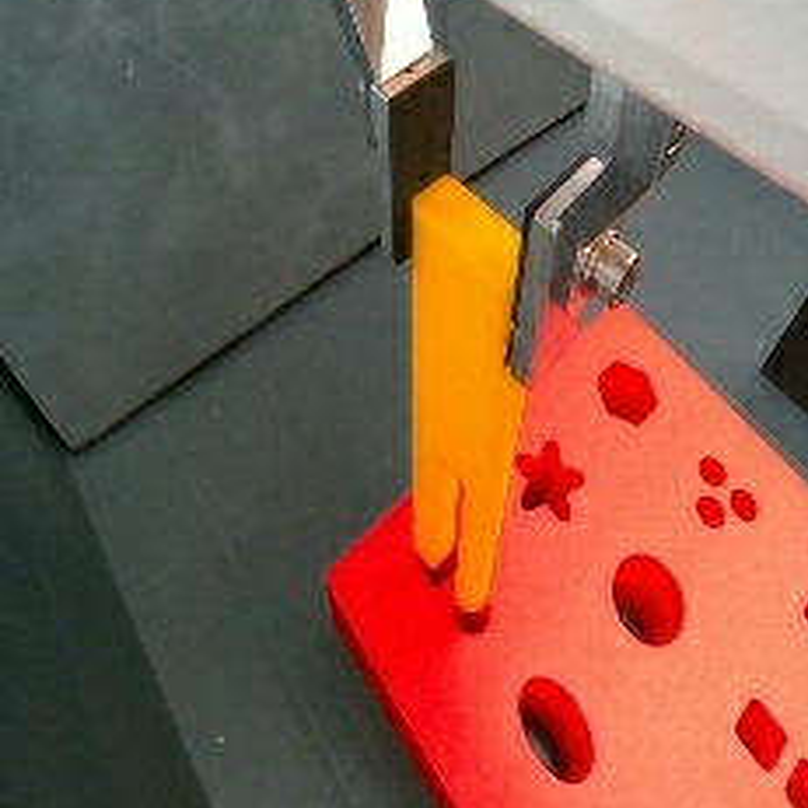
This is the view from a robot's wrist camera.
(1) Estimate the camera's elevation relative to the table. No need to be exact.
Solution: The lens's height over the table is 301 millimetres.
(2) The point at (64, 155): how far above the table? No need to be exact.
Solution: Measured up from the table, the point at (64, 155) is at 100 millimetres.
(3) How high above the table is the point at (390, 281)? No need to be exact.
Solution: The point at (390, 281) is 0 millimetres above the table.
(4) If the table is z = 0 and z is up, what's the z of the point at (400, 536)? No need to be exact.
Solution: Measured up from the table, the point at (400, 536) is at 48 millimetres.
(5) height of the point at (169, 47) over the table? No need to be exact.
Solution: The point at (169, 47) is 119 millimetres above the table.
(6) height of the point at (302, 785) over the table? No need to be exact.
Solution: The point at (302, 785) is 0 millimetres above the table.
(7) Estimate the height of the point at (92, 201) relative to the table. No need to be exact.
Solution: The point at (92, 201) is 82 millimetres above the table.
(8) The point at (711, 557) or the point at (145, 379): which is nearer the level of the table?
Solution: Of the point at (711, 557) and the point at (145, 379), the point at (145, 379) is lower.
